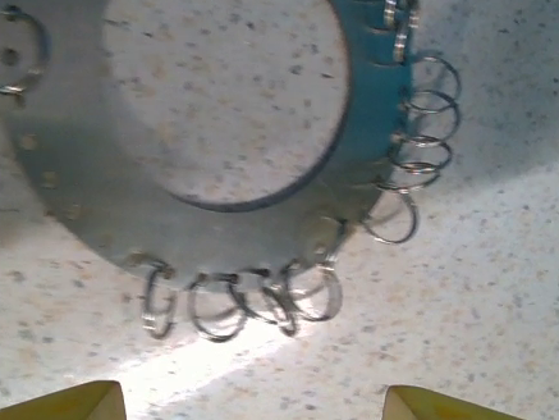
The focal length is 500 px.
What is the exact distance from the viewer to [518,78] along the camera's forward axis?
0.712ft

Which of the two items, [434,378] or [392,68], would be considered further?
[434,378]

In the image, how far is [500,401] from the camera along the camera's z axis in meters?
0.236

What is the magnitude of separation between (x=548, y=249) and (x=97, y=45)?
21.2 cm

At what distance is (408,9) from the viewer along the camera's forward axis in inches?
7.40

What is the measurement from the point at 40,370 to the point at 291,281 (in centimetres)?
8.7

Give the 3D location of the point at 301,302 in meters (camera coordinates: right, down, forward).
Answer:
(0.008, 0.034, 0.182)

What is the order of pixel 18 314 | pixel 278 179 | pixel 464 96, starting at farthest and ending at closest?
pixel 464 96 > pixel 278 179 > pixel 18 314

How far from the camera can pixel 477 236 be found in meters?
0.218

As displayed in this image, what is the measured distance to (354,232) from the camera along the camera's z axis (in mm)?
189

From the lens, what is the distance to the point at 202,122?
159 mm

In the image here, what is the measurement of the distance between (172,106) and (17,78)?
4.4 centimetres

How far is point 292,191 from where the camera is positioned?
0.575 feet

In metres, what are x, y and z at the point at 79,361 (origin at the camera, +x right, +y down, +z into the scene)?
(-0.062, 0.047, 0.149)

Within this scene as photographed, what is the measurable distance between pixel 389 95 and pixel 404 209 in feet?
0.145

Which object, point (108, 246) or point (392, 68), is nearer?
point (108, 246)

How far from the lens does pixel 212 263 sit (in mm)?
165

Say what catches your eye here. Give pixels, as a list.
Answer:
- keyring (209, 241)
